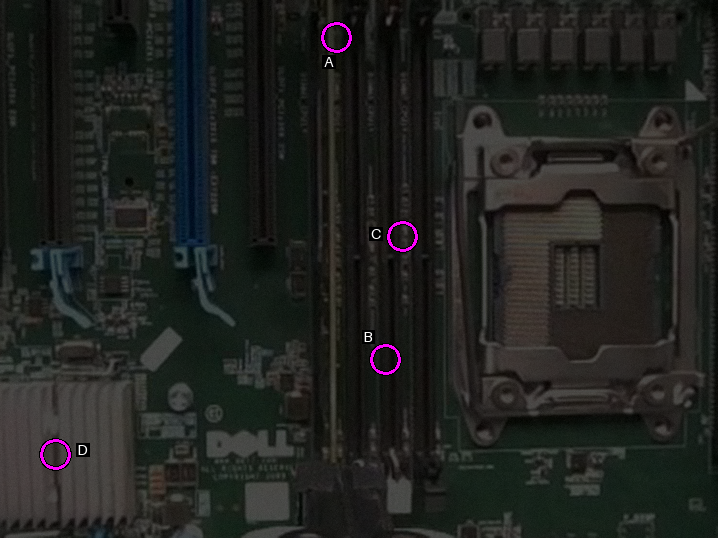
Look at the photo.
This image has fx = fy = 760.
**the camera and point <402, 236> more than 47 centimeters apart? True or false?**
False.

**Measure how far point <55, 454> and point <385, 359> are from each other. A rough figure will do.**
Roughly 10 centimeters.

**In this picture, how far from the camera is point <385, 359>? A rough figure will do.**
Roughly 23 centimeters.

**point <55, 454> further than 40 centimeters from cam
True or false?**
False.

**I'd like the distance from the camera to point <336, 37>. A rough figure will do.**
Roughly 23 centimeters.

